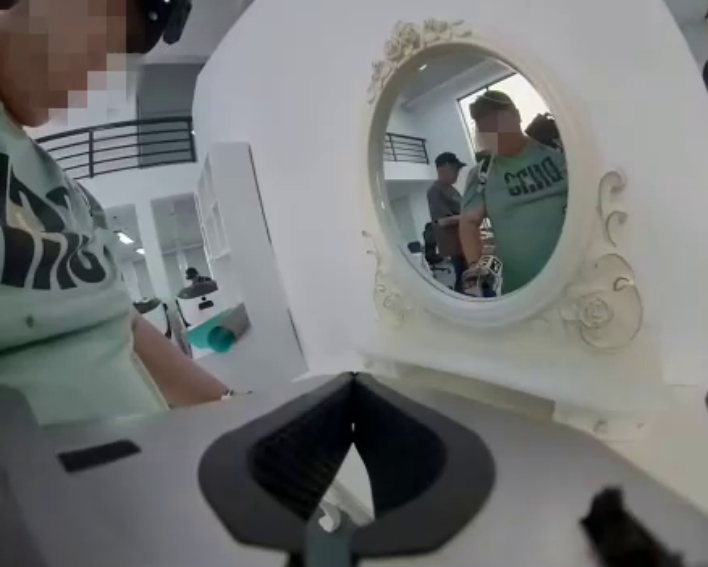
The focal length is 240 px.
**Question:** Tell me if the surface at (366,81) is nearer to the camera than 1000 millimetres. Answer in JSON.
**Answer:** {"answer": true}

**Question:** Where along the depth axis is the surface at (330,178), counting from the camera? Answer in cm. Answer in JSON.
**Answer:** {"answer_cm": 84.4}

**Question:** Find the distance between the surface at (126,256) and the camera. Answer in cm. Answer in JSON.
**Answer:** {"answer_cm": 283.7}

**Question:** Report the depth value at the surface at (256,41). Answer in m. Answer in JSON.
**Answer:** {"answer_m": 0.959}

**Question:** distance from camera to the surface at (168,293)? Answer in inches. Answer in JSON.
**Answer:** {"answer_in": 114.5}

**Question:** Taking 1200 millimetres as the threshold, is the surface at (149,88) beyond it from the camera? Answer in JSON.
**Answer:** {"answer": true}

